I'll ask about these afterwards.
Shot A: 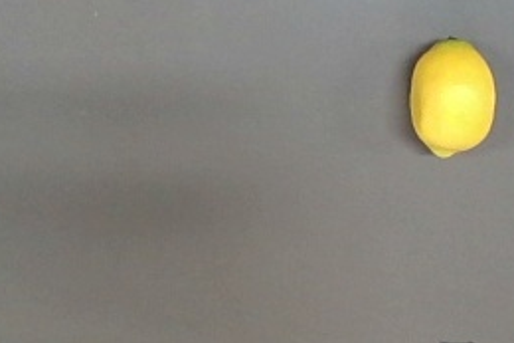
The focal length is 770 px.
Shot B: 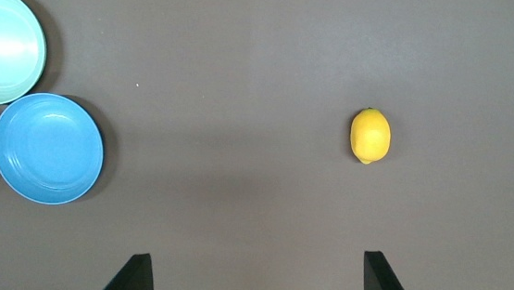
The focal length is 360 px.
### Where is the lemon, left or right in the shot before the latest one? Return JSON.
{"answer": "right"}

